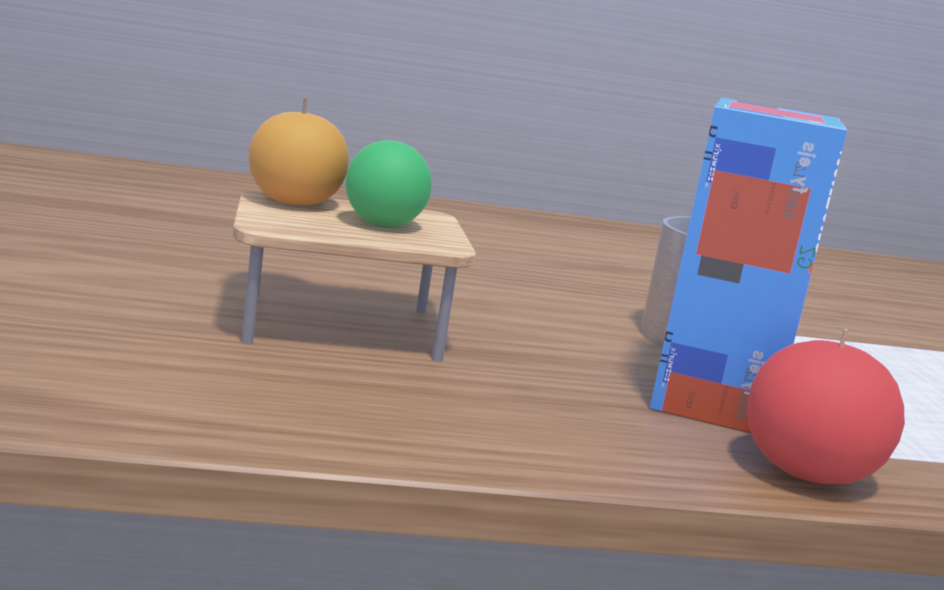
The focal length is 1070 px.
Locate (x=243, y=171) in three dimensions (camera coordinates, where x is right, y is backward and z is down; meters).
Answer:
(-0.251, -1.176, -0.135)

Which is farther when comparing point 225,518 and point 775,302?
point 775,302

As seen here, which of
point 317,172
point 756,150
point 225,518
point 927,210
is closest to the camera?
point 225,518

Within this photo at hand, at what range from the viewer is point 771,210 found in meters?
0.62

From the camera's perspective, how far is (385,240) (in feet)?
2.23

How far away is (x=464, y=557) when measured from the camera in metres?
1.35

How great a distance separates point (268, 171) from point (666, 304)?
0.999 ft

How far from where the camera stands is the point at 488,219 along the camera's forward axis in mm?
1140

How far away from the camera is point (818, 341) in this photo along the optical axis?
60.1 cm

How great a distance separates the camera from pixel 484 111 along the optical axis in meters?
1.19

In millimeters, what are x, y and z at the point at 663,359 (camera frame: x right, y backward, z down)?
(118, -662, 40)

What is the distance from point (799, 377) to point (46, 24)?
0.88 metres

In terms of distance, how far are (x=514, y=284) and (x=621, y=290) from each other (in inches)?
4.00

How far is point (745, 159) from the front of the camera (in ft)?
2.04

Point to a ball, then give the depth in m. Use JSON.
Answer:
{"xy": [388, 184], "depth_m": 0.679}

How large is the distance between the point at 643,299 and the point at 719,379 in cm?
27.4

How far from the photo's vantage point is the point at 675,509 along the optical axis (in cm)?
54.7

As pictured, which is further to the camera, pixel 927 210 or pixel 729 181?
pixel 927 210
